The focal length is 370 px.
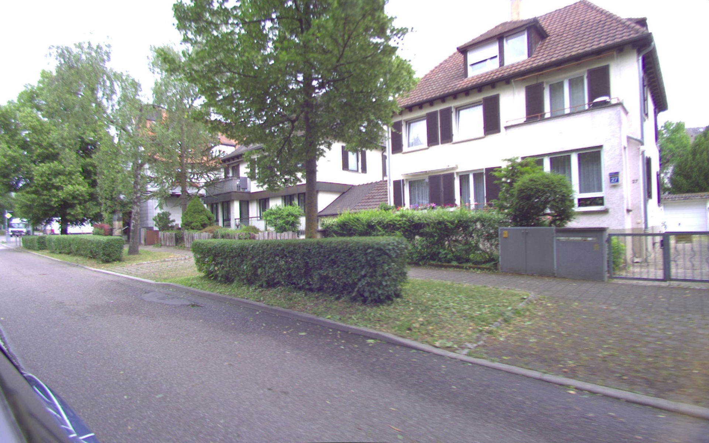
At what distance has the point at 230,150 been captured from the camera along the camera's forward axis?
36.1m

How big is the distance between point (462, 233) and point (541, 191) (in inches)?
99.1

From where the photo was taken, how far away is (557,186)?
8478mm

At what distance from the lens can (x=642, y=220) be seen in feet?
37.8

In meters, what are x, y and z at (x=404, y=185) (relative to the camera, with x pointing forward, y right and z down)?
(17.51, 2.66, -1.61)

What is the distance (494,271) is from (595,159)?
5.64 metres

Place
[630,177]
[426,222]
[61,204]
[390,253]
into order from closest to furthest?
[390,253]
[426,222]
[630,177]
[61,204]

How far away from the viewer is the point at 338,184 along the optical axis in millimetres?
22551

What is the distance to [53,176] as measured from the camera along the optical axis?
23.5 m

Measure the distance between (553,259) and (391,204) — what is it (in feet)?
32.9

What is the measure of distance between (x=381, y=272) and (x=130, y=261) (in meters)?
13.8

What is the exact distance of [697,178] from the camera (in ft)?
91.7

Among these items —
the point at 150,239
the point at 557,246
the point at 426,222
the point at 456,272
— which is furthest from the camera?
the point at 150,239

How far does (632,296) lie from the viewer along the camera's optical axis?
20.8 feet

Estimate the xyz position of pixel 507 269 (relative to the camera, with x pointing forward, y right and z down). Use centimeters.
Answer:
(909, 390, 118)

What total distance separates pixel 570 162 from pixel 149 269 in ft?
48.9

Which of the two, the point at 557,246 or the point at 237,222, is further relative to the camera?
the point at 237,222

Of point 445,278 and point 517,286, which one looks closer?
point 517,286

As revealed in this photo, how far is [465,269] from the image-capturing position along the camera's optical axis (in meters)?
9.85

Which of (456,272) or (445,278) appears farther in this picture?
(456,272)

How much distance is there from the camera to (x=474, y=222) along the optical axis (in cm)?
990

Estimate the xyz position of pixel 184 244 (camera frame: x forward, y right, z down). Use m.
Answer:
(22.38, -10.00, 1.41)

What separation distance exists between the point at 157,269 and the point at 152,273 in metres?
1.05
